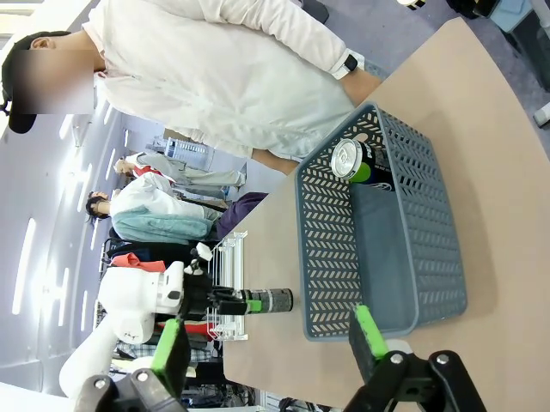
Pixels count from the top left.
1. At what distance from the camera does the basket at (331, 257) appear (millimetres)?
approx. 519 mm
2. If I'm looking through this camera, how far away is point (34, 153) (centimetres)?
approx. 285.3 cm
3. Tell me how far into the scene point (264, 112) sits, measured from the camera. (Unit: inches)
approx. 26.9 in
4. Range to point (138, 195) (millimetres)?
approx. 2243 mm
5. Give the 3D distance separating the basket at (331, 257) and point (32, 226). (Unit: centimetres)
approx. 377.9 cm
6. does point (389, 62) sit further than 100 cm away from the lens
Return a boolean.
true
